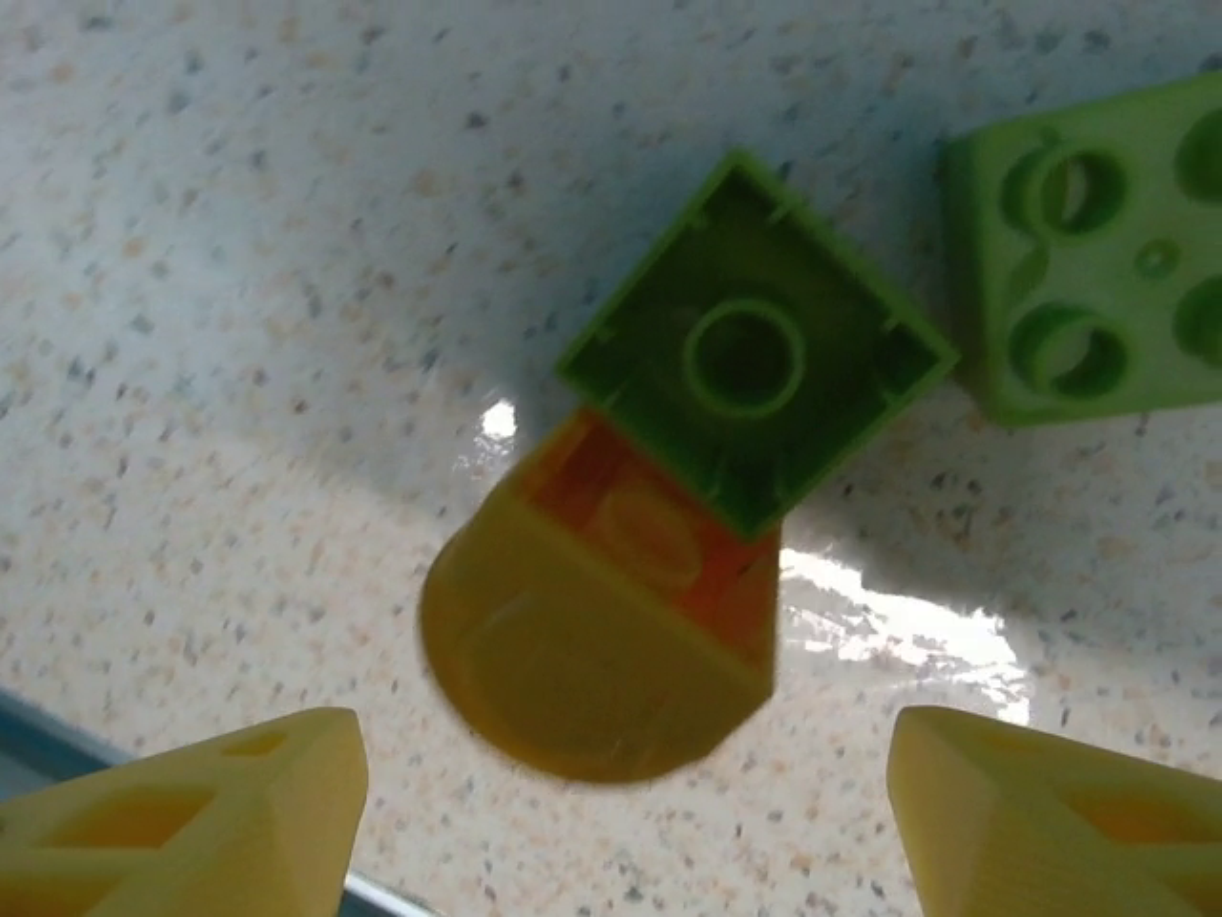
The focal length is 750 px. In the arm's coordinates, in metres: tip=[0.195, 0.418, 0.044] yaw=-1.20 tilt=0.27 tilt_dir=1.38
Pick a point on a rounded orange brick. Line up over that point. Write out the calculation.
Rounded orange brick: at (592, 640)
Going straight down, the gripper lands at: (667, 621)
Gap right in the picture: about 0.001 m
Gap up in the picture: about 0.025 m, after correcting for the viewing angle (in raw pixels, the point is below the landing spot)
Picture right, in the arm's axes = (cos(yaw), sin(yaw)) = (cos(-1.20), sin(-1.20)) = (0.362, -0.932)
Picture up, in the arm's axes = (-sin(yaw), cos(yaw)) = (0.932, 0.362)
Move = gap right * picture right + gap up * picture up = 0.001 * (0.362, -0.932) + 0.025 * (0.932, 0.362) = (0.024, 0.008) m
Goal = tip + move = (0.195, 0.418) + (0.024, 0.008) = (0.219, 0.426) m
Distance to move = sqrt(0.024^2 + 0.008^2) = 0.025 m
Lined up to begin with (within 0.02 m)? 0.025 >= 0.02, so no
